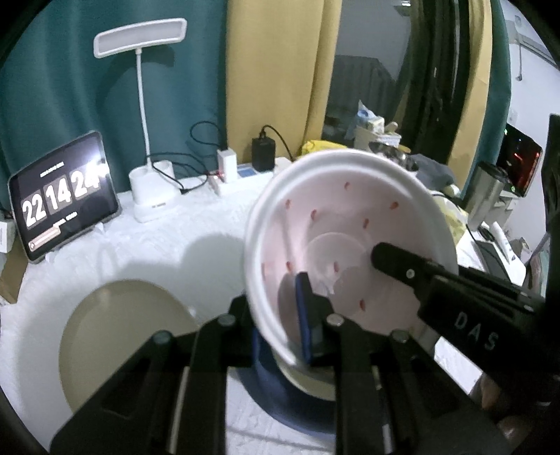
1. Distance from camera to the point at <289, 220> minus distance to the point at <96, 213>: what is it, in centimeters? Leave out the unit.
-16.9
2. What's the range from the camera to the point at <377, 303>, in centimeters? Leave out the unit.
13.0
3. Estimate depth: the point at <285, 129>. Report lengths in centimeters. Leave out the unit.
45.4
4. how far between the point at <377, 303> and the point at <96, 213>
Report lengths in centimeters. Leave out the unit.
44.7
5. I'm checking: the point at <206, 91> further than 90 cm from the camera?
no
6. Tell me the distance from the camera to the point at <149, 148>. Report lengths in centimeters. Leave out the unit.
34.9
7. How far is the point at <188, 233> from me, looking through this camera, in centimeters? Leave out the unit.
32.5
